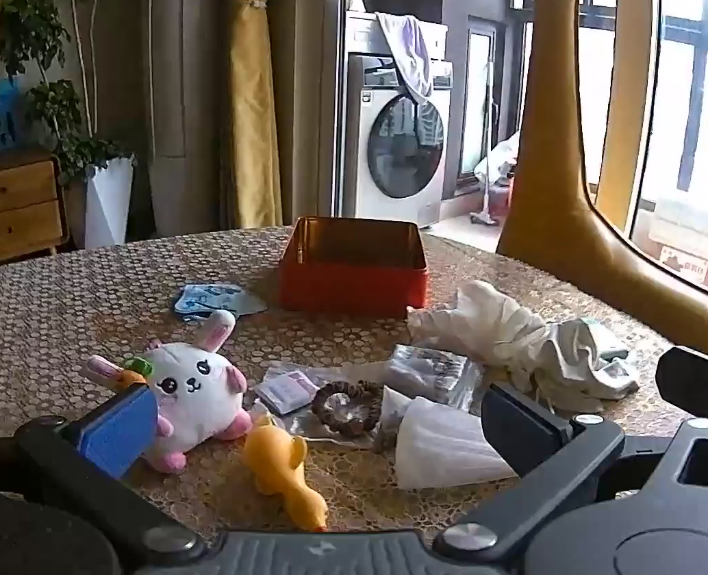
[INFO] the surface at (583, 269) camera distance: 0.967 metres
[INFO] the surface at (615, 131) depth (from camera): 1.078 metres
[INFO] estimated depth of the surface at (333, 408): 0.471 metres
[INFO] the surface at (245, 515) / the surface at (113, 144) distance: 1.728 metres
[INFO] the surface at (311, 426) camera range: 0.444 metres
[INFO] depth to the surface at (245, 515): 0.349 metres
